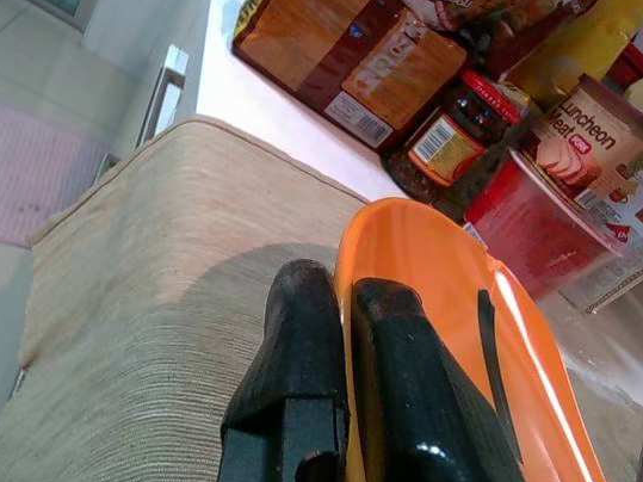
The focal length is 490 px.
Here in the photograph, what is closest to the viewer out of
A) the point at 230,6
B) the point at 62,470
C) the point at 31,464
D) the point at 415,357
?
the point at 415,357

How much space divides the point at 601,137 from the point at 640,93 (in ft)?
0.454

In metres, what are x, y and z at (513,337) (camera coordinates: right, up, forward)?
(0.097, -0.049, 0.244)

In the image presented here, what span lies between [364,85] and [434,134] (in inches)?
2.94

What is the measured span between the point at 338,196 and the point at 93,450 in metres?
0.230

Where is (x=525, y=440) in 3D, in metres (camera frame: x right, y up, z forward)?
(0.087, -0.086, 0.205)

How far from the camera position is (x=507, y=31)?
0.414 m

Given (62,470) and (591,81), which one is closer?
(62,470)

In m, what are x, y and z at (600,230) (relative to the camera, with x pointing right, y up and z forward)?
(0.225, 0.008, 0.394)

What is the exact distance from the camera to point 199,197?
0.748 feet

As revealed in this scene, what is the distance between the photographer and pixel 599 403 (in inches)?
14.44

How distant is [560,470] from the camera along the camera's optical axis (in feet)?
0.687

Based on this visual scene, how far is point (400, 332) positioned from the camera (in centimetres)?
7.3

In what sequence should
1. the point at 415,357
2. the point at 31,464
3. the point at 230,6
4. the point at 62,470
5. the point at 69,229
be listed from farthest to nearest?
the point at 230,6, the point at 69,229, the point at 31,464, the point at 62,470, the point at 415,357

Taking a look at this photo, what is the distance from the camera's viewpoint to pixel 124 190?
275 mm

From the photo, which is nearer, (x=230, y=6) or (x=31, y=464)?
(x=31, y=464)

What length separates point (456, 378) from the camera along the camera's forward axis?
6.6cm

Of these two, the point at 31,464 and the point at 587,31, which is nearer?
the point at 31,464

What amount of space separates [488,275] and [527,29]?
0.870ft

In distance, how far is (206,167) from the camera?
25.2 centimetres

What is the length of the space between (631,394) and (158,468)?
470 millimetres

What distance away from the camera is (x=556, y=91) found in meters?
0.465

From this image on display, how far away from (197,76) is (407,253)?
0.240 metres
